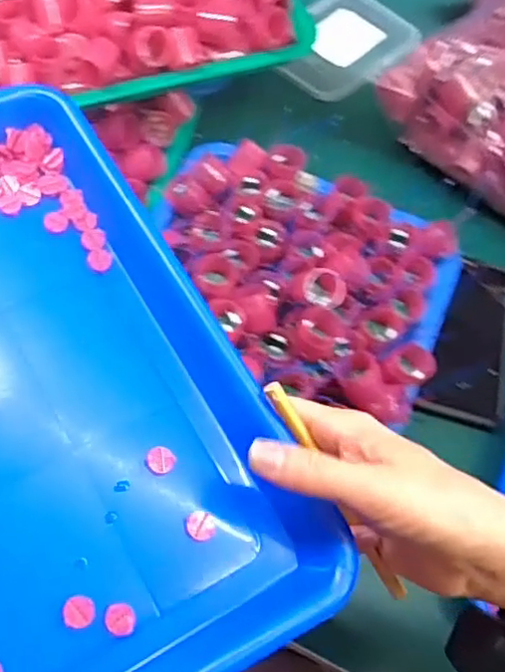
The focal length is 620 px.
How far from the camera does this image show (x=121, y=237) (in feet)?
1.157

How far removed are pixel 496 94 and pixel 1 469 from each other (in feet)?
1.767

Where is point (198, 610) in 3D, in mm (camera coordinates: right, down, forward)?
(-27, 130, 281)

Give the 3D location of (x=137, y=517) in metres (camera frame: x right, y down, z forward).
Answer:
(-0.058, 0.090, 0.293)

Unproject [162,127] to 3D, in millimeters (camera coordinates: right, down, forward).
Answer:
(-91, -193, 596)

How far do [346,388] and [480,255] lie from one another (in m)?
0.249

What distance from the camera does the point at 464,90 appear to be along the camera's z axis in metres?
0.610

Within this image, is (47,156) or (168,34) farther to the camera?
(168,34)

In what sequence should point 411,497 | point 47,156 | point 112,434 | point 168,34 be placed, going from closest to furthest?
point 411,497, point 112,434, point 47,156, point 168,34

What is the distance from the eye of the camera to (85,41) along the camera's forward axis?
52.8 centimetres

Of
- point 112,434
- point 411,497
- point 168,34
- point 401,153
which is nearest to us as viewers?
point 411,497

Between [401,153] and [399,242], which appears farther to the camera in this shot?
[401,153]

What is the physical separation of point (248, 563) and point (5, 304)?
0.186 metres

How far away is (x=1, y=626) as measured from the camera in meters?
0.252

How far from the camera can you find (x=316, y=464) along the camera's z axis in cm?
27.4

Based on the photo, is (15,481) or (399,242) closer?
(15,481)

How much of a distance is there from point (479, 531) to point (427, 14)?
0.722 m

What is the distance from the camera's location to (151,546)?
0.289 m

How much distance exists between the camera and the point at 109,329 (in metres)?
0.333

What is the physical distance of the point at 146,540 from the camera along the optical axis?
11.40 inches

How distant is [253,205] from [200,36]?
0.170m

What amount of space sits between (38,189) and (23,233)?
31 millimetres

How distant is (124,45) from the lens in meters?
0.554
